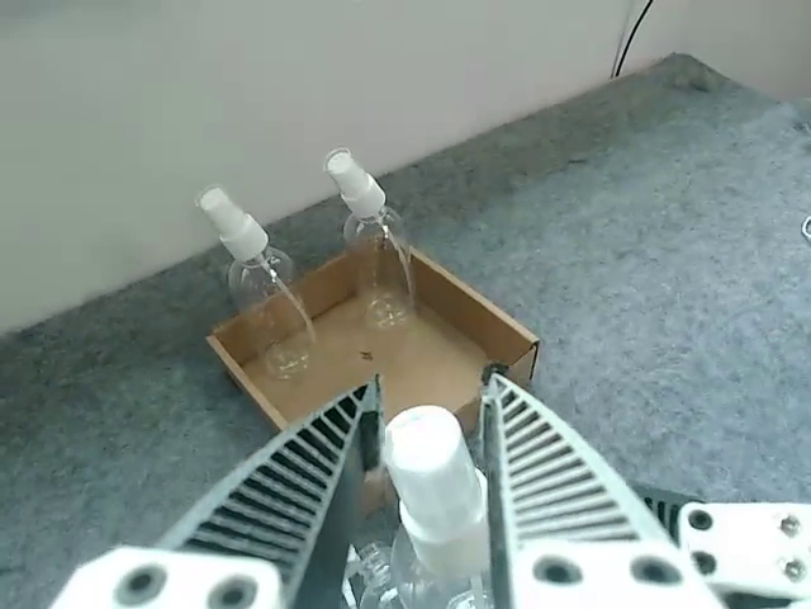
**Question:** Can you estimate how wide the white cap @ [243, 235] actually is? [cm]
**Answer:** 1.8cm

